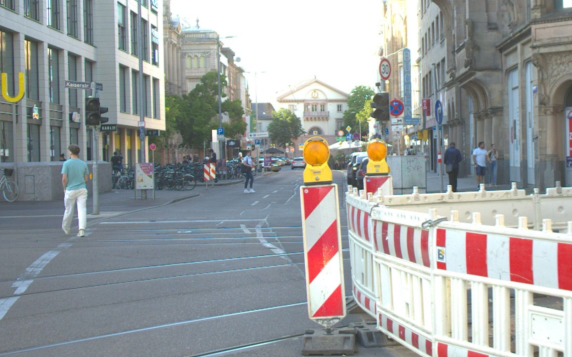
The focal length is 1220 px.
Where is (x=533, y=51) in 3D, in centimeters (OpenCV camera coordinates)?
(840, -427, 4110)

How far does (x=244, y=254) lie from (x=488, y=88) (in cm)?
3294

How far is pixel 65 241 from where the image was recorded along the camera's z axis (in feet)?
68.4

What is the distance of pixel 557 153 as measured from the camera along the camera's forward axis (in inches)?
1415

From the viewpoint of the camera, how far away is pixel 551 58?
117 ft

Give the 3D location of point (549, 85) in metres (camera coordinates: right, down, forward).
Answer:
(7.82, -2.74, 35.98)

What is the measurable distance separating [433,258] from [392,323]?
150 cm

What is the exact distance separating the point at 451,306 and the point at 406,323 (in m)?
1.48

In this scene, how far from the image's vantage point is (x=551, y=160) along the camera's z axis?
36.0m

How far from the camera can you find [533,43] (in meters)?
41.1

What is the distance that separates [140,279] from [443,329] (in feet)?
23.9

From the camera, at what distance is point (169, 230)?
23438mm

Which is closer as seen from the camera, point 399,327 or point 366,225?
point 399,327

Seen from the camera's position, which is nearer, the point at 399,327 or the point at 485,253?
the point at 485,253

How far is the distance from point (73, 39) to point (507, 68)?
34481 millimetres

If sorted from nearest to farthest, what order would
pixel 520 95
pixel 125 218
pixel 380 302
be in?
pixel 380 302 → pixel 125 218 → pixel 520 95

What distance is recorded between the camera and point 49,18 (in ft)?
221

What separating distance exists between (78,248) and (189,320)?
8408mm

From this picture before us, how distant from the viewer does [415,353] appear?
9059 mm

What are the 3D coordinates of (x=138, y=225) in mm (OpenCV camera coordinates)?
(-3053, 965, 25187)

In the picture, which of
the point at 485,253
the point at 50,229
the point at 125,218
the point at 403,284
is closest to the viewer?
the point at 485,253

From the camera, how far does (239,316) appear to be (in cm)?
1107

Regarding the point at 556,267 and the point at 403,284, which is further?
the point at 403,284
